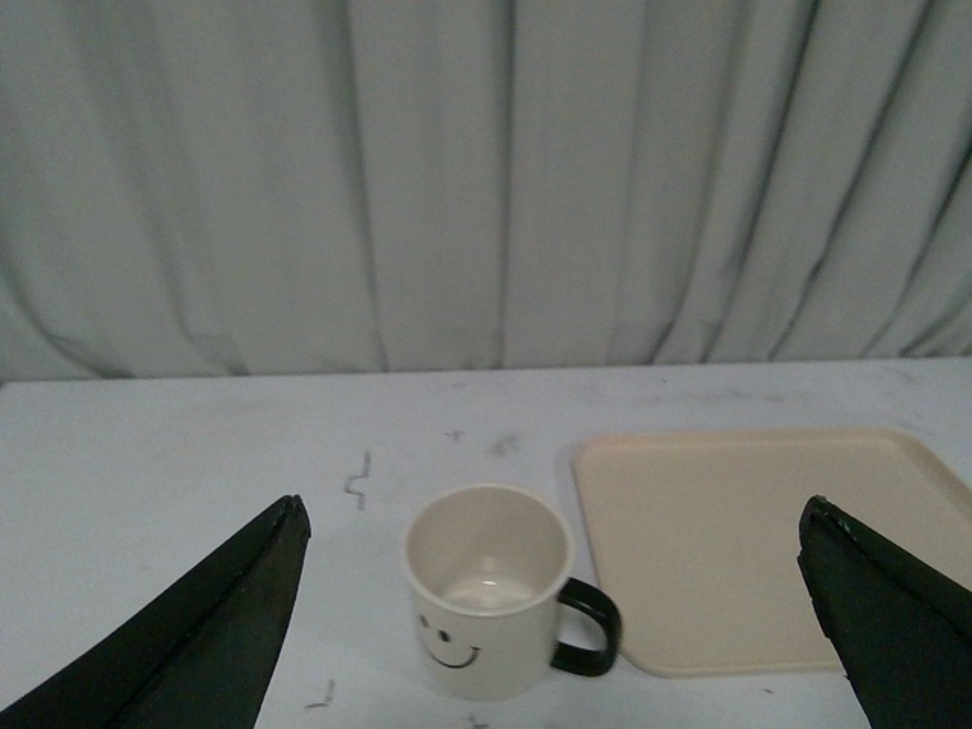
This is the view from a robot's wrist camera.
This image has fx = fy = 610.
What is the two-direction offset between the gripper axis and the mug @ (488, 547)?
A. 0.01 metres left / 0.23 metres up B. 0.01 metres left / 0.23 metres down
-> B. 0.01 metres left / 0.23 metres down
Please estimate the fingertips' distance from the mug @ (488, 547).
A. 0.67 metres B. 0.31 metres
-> B. 0.31 metres
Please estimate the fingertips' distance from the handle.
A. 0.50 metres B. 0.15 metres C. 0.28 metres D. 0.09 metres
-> C. 0.28 metres
